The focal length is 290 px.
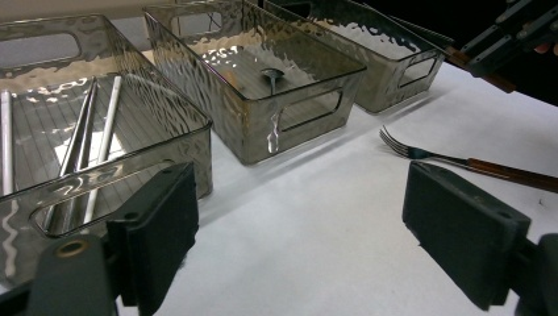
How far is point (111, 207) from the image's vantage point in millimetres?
231

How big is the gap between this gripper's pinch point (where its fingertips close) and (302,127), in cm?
18.6

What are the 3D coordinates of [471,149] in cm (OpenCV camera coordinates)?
(23.6, -1.1, 34.7)

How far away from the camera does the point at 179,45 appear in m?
0.308

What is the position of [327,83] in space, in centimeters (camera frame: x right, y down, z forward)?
(4.6, -7.2, 27.4)

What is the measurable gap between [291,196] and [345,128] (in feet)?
0.440

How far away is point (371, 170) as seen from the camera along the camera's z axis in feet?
0.987

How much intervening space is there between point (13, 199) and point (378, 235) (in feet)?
0.804

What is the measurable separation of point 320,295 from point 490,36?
296 millimetres

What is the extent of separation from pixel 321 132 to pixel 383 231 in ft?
0.424

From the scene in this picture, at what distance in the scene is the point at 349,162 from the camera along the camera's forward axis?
0.305 m

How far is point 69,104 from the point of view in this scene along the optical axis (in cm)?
32.5

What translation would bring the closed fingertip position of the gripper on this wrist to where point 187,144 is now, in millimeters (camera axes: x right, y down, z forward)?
(-73, -17, 85)

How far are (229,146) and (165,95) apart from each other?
7.8 cm

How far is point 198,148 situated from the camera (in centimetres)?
20.8

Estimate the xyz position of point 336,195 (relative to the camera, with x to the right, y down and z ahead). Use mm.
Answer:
(54, 35, 270)

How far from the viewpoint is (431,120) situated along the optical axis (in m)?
0.386

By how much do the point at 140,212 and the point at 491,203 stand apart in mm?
84

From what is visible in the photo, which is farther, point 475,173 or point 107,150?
point 475,173

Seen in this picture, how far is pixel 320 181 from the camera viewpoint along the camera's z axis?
0.281 metres

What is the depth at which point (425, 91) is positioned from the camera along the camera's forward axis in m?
0.447

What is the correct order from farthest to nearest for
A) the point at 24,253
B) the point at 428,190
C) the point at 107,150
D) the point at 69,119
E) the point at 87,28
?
1. the point at 87,28
2. the point at 69,119
3. the point at 107,150
4. the point at 24,253
5. the point at 428,190

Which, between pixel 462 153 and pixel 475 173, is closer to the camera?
pixel 475 173

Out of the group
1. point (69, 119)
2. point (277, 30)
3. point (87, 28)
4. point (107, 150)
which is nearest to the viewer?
point (107, 150)

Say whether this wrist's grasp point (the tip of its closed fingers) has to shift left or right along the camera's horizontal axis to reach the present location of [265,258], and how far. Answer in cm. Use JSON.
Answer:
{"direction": "left", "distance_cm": 2.0}

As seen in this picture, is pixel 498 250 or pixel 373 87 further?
pixel 373 87

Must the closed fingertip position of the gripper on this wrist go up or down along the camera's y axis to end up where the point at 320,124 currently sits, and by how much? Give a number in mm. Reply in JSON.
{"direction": "up", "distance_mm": 45}
